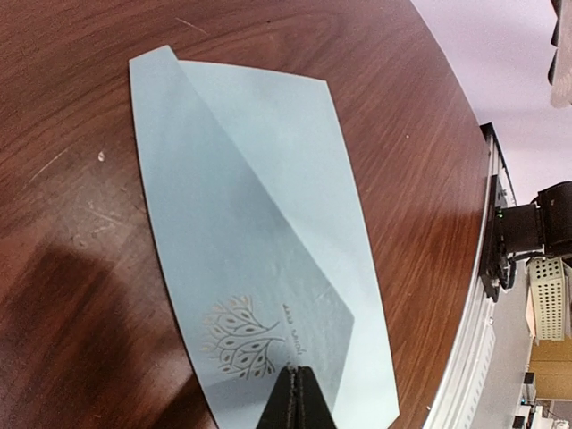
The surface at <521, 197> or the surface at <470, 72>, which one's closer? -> the surface at <470, 72>
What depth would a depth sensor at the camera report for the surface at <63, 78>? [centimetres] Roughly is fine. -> 8 centimeters
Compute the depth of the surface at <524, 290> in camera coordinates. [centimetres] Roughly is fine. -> 49 centimeters
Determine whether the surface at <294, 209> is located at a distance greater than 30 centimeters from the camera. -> no
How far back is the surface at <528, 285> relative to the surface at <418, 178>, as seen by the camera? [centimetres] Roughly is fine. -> 31 centimeters
